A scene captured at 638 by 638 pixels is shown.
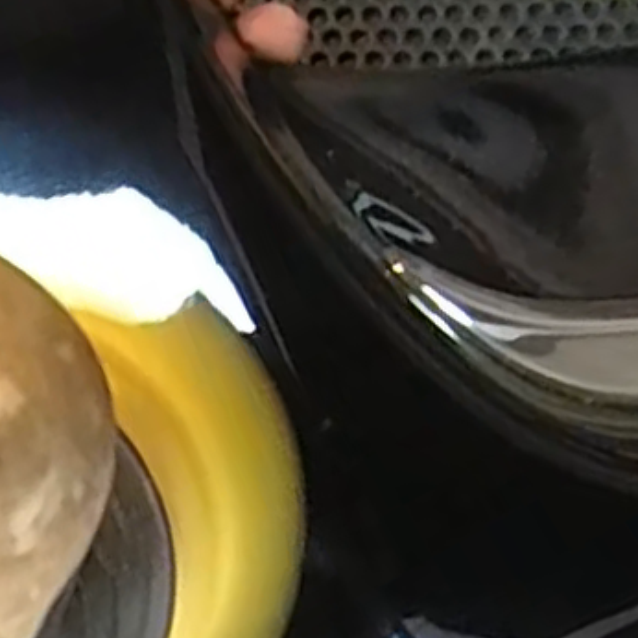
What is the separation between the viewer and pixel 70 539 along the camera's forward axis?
0.098 metres

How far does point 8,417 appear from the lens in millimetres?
90

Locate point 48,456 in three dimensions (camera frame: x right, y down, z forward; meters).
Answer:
(-0.023, 0.011, 0.093)

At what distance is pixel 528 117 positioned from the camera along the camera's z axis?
0.854ft

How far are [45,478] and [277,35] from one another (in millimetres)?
190

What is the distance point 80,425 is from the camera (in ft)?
0.315

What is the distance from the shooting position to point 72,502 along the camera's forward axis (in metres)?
0.096

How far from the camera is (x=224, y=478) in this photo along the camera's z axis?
207mm

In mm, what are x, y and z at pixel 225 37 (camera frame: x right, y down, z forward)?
(-23, -69, 268)

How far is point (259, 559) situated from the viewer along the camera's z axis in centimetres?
21.3

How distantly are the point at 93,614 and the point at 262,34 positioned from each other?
158 millimetres

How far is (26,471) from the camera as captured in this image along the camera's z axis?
9.2 cm

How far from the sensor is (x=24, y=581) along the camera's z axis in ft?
0.312

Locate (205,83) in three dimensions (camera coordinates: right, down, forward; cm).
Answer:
(-2.7, -5.6, 26.2)

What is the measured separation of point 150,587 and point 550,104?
150 mm

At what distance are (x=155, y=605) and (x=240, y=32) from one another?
0.143m
